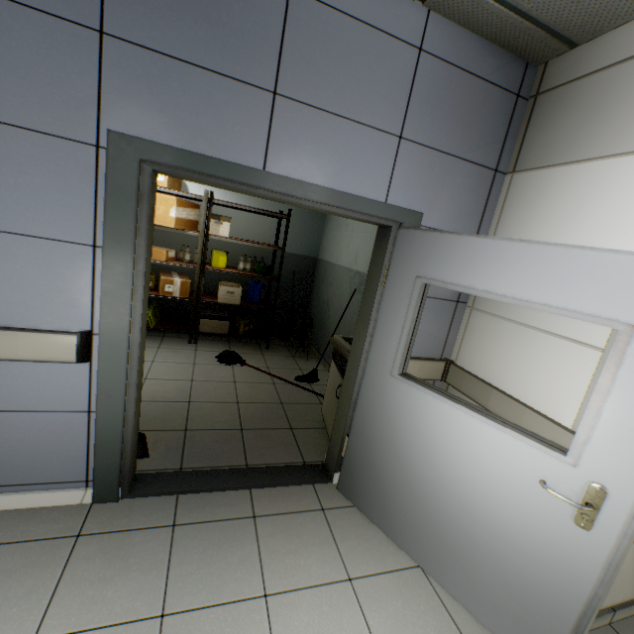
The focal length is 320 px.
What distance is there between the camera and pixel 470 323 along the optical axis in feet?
8.16

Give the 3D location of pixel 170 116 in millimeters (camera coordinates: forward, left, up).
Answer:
(1624, 749, 1028)

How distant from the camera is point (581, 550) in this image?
1.42 meters

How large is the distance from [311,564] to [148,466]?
1388mm

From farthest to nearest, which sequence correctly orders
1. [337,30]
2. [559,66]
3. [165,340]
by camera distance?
1. [165,340]
2. [559,66]
3. [337,30]

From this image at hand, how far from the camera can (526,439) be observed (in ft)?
5.11

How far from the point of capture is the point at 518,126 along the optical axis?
2246 mm

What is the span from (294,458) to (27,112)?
281 cm

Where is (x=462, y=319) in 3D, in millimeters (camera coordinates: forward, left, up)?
(2566, -1175, -20)

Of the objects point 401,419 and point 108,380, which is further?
point 401,419

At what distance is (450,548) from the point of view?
1854 mm

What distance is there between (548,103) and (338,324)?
3.00m

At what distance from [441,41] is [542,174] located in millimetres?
1044

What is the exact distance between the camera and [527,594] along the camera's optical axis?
1577 mm

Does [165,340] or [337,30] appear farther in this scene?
[165,340]

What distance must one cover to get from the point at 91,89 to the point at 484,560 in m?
3.11

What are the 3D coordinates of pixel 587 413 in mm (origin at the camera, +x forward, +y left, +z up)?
(1390, -1188, -423)

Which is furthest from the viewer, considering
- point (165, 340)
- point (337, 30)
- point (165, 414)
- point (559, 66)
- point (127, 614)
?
point (165, 340)

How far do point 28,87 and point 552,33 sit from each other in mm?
2805

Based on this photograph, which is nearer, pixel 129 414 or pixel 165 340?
pixel 129 414

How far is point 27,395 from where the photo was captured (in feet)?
5.80

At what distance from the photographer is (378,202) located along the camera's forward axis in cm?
205

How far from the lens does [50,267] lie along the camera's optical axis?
5.39 feet
